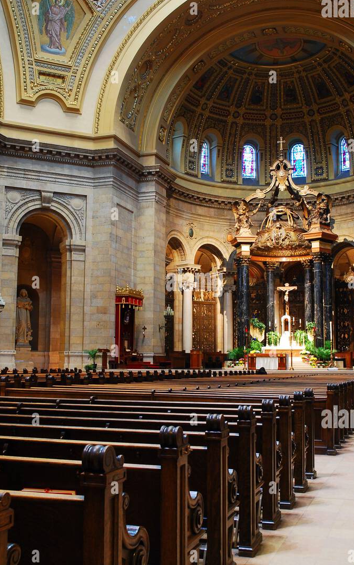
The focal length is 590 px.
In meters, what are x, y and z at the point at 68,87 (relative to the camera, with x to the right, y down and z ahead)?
(-4.25, -7.65, 23.50)

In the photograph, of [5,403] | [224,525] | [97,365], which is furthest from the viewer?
[97,365]

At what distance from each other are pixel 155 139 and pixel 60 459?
23.9 meters

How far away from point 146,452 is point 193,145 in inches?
1139

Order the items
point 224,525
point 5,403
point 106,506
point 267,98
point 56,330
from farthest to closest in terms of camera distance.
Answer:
point 267,98 > point 56,330 > point 5,403 > point 224,525 > point 106,506

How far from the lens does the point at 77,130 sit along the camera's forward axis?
23.5m

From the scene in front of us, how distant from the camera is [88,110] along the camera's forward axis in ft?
77.7

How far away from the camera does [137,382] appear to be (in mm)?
13852

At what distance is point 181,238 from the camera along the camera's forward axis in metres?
29.9

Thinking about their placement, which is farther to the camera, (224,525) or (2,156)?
(2,156)

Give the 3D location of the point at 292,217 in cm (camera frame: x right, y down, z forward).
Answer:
(548, -306, 2780)

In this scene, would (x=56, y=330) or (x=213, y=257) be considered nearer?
(x=56, y=330)

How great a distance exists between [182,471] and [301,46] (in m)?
29.8

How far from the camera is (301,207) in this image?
30.5 m

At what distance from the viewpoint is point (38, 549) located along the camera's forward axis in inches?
89.6

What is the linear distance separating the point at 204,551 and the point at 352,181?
29.0 meters

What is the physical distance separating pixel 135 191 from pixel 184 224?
548cm

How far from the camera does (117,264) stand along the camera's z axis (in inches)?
916

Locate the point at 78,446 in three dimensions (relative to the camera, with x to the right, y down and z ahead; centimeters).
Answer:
(-54, 90, 322)

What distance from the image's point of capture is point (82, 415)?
16.4ft

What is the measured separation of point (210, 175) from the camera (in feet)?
105

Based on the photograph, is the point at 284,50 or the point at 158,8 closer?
the point at 158,8

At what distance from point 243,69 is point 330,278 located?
11.9m
